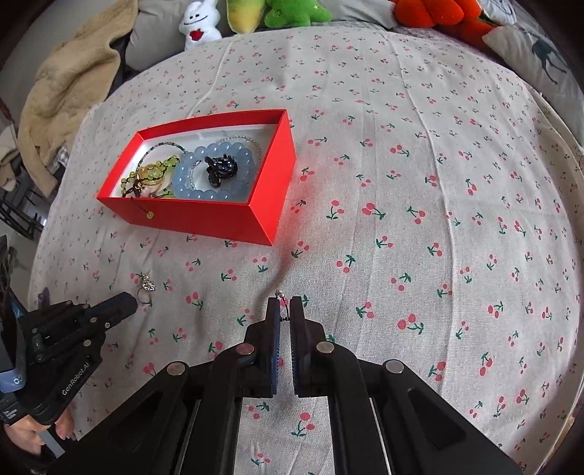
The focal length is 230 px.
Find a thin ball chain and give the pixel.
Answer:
(283, 311)

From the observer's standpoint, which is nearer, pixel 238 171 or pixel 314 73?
pixel 238 171

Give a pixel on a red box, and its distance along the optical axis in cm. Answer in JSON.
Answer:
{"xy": [204, 216], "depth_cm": 14.4}

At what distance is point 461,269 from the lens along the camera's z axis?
0.12 metres

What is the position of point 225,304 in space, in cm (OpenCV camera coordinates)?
(-4.4, 4.1, 15.4)

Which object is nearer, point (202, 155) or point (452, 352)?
point (452, 352)

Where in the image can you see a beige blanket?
(69, 84)

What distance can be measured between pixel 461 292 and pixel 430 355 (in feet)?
0.16

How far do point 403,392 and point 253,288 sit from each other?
0.12m

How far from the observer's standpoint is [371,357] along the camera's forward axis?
0.12 metres

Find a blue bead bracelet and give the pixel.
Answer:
[215, 169]

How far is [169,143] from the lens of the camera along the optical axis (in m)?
0.18

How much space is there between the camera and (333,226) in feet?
0.52

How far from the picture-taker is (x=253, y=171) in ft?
0.48

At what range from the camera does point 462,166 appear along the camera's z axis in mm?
155

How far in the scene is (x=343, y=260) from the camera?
0.15 meters

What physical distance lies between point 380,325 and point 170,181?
197 mm

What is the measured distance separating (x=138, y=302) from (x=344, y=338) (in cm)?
17.6

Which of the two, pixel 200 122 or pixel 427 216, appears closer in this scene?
pixel 427 216

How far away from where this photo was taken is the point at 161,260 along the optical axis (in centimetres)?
18.1

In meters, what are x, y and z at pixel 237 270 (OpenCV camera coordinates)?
(-0.036, 0.017, 0.162)
